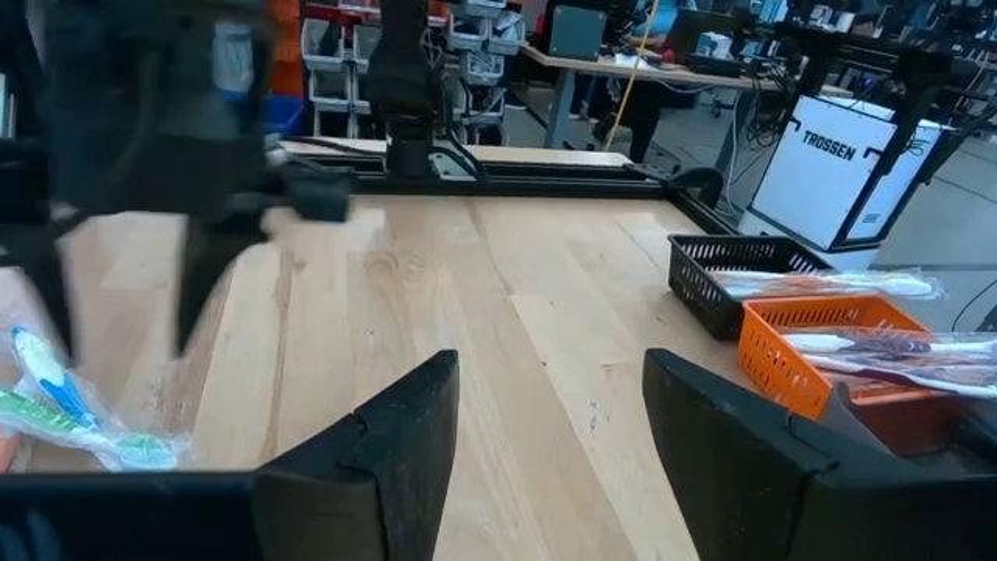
**Distance, please: fingertips to the orange bin near (790, 382).**
Approximately 0.327 meters

